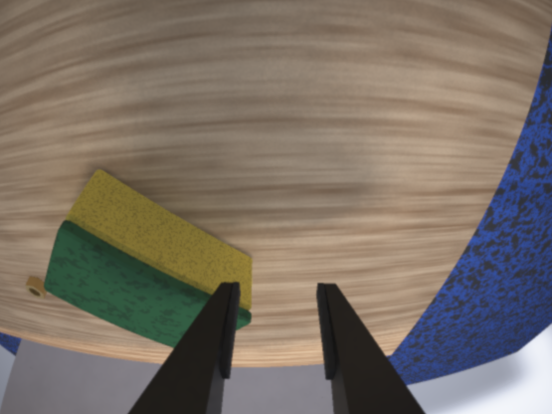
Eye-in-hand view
Determine the distance from the spot at pixel [309, 206] to the nut at [36, 285]. Use centimeters. Digits only.
19.7

How much farther than the sponge at [140, 263] is the nut at [36, 285] from the camera (centimeters)? Digits only.
6.1

Which is the more distant of the spot at pixel [224, 201] and the spot at pixel [134, 392]?
spot at pixel [134, 392]

Give me the range from the camera to the spot at pixel [370, 310]. Use centimeters. Digits only.
19.4

Is the spot at pixel [309, 206] nearer the camera than the spot at pixel [291, 356] is? Yes or no?
Yes

Out of the spot at pixel [541, 199] and the spot at pixel [297, 239], which is closer in?
spot at pixel [297, 239]

How far off is the spot at pixel [370, 310] from the sponge at [140, 263] (centimeters)? Digits only.
15.8

If I drew a straight line from the spot at pixel [134, 392] to the spot at pixel [541, 199], how long would it be (centimeters)? Digits only.
208.9

